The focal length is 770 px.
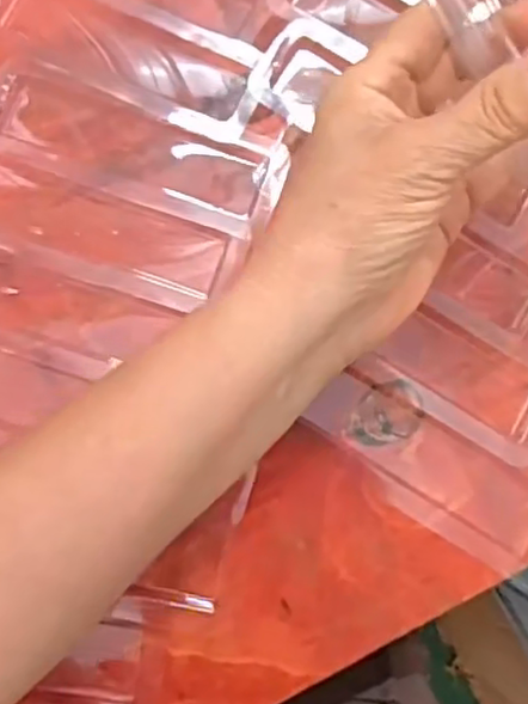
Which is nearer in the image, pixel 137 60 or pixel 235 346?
pixel 235 346

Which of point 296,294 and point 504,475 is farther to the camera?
point 504,475

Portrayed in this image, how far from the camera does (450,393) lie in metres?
0.335

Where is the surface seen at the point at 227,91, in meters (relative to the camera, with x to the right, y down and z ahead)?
(-0.017, -0.119, 0.335)

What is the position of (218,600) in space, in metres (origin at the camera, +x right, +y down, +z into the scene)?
(-0.019, 0.096, 0.326)

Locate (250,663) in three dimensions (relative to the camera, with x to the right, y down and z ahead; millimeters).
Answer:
(-6, 119, 327)

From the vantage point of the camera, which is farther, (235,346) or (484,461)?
(484,461)

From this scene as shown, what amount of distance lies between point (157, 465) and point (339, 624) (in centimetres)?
12.9

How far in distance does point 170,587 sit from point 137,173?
17.4 centimetres

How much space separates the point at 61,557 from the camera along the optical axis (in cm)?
24.0

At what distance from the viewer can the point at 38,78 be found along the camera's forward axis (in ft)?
1.103

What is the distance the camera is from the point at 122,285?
0.336 m

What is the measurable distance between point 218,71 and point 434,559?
0.746 feet

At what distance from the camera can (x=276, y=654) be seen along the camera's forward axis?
32.7cm

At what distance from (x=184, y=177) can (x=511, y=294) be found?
152mm

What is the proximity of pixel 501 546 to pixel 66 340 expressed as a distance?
0.651 ft

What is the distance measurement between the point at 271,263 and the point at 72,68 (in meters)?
0.168

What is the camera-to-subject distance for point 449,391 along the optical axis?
1.101 feet

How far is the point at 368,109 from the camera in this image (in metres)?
0.244

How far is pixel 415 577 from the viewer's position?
33.0 centimetres

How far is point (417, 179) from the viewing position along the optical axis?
228mm
